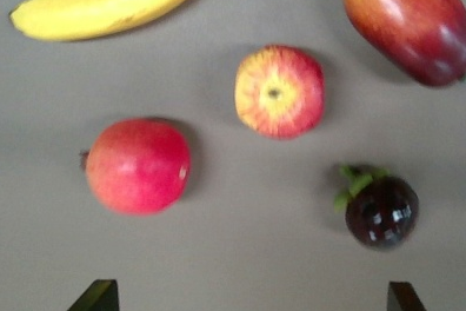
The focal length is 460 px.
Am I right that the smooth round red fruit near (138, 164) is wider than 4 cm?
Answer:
Yes.
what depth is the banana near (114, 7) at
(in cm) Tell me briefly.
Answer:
I'd say 34.0 cm.
